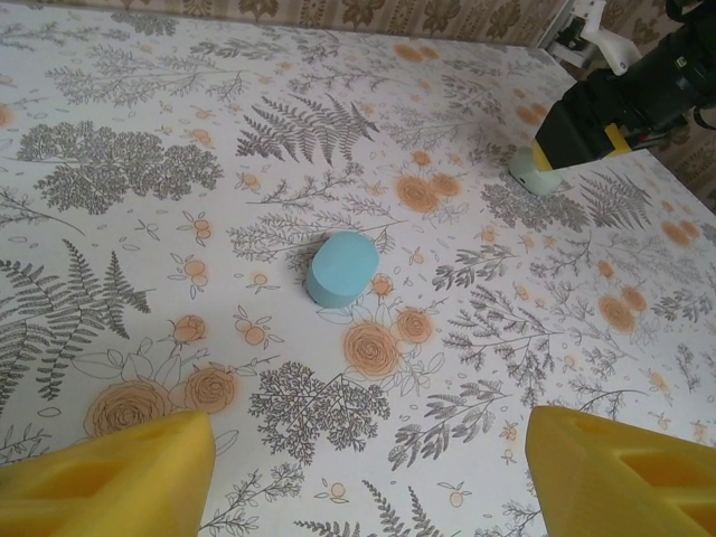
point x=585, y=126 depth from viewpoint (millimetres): 372
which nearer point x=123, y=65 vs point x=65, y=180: point x=65, y=180
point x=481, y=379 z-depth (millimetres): 313
